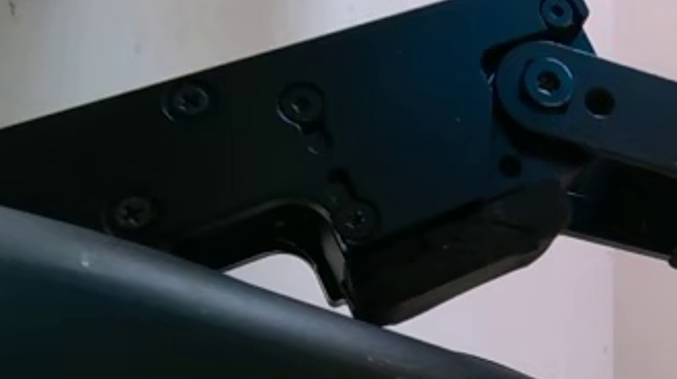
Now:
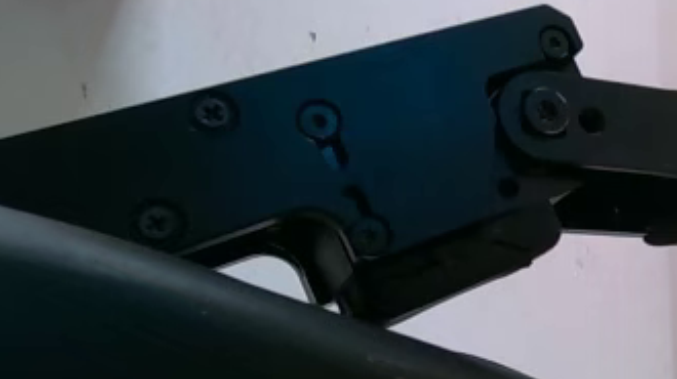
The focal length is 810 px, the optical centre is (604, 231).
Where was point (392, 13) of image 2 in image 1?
out of view
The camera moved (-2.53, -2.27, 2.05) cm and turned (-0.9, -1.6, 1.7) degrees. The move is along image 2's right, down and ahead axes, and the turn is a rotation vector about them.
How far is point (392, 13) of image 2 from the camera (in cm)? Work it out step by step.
In image 1: out of view, so can't triangulate
Depth by eye ≈ 31.7 cm
